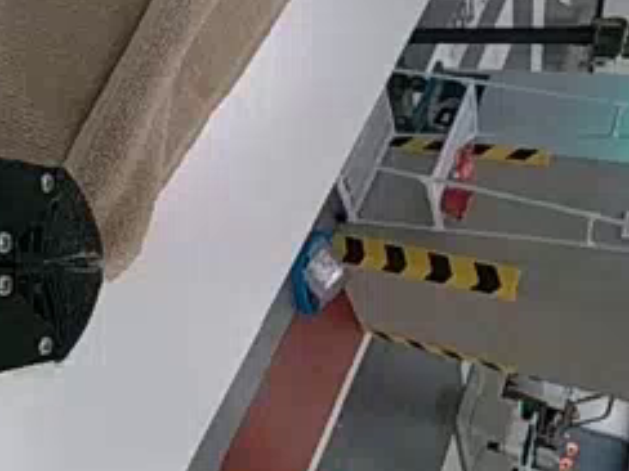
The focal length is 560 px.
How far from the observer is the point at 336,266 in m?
2.281

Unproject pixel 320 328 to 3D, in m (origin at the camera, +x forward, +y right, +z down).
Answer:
(2.679, 0.028, 0.447)

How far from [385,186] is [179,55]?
228.1 cm

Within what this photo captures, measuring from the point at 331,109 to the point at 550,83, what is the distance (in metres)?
2.483

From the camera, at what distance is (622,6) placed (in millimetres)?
10173

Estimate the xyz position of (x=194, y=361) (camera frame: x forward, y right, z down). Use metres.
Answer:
(0.420, -0.092, 0.097)

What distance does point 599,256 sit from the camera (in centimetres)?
208.3

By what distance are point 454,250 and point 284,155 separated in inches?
74.02

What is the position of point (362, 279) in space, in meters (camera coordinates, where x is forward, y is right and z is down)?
(2.553, 0.213, 0.201)

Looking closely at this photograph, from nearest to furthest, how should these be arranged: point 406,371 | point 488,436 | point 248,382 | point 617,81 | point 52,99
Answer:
point 52,99 < point 248,382 < point 617,81 < point 406,371 < point 488,436

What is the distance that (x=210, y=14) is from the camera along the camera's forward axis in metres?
0.368

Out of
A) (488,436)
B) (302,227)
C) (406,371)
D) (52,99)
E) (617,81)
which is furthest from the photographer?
(488,436)

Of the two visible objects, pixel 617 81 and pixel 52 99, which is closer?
pixel 52 99

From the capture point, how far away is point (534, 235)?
2220 mm

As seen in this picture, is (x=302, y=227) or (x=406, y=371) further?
(x=406, y=371)

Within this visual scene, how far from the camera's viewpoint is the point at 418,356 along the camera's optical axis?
173.71 inches

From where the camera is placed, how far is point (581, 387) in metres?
2.545

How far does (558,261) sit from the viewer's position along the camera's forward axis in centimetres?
211.8

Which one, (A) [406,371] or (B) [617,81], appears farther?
(A) [406,371]

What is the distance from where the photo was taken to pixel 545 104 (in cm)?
253.4

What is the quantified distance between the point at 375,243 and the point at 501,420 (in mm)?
5355

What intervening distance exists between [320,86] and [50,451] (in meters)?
0.373

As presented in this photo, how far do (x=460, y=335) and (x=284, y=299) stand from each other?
891 millimetres
